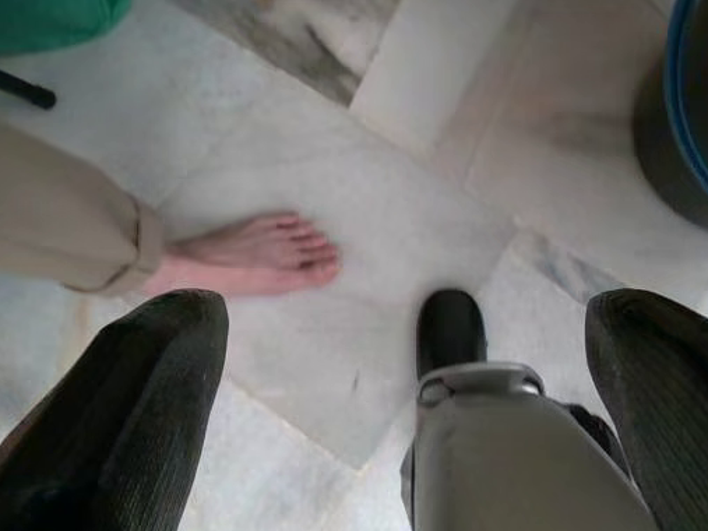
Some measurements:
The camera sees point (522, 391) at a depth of 32.2cm.
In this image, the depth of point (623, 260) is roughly 58.4cm.
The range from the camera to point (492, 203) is 60.8cm.
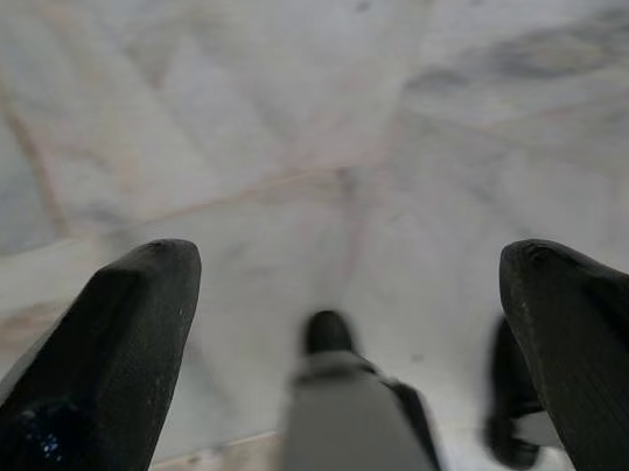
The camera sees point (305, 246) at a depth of 62.5cm.
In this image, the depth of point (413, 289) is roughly 61.9cm.
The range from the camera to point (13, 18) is 80.3cm.
